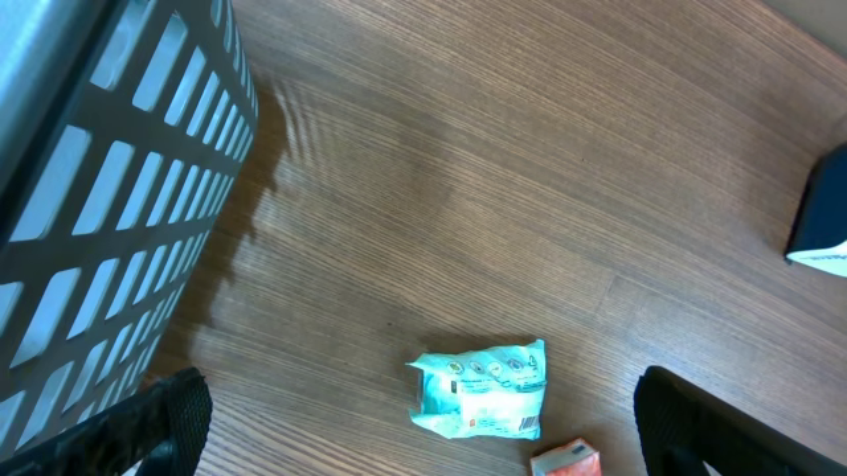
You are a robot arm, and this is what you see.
The camera is separated from the teal packet by 31.6 cm.
Laterally, the teal packet lies away from the gripper tips by 4.2 cm to the right.
